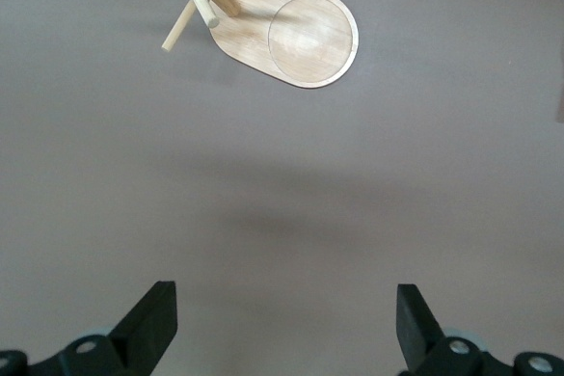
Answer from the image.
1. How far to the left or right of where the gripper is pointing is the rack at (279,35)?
left by 3.7 cm
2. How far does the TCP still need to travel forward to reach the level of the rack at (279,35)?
38.5 cm
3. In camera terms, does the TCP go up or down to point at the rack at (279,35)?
up
